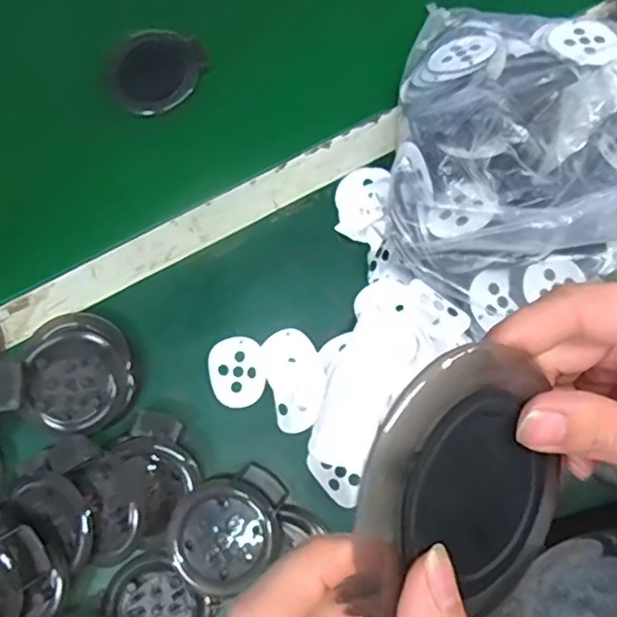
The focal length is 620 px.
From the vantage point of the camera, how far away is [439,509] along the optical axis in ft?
0.58

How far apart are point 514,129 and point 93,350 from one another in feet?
1.33

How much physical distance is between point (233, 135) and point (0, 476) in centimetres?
56.4

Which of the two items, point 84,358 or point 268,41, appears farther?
point 268,41

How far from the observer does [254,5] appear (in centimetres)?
81.3

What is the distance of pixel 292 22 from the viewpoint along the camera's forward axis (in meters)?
0.83

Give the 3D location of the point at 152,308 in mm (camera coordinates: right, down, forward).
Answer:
(-144, 0, 575)

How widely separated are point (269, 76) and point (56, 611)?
0.70 m

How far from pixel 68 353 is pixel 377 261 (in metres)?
0.29

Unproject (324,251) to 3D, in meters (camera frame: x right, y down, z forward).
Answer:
(0.015, -0.054, 0.589)

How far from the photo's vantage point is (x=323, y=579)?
6.18 inches

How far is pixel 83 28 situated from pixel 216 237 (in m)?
0.40

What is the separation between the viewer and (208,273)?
58.3 cm

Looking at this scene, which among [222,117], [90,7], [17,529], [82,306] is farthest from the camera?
[222,117]

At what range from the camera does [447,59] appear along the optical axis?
577mm

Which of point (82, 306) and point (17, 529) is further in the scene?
point (82, 306)

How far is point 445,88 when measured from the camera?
0.55 m

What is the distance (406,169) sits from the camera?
53.9 centimetres

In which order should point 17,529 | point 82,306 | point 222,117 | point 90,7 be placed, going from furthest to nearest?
point 222,117
point 90,7
point 82,306
point 17,529

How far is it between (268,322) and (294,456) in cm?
12.4

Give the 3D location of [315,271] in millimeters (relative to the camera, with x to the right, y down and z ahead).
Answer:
(7, -35, 585)

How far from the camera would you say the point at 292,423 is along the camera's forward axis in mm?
537

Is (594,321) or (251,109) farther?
(251,109)
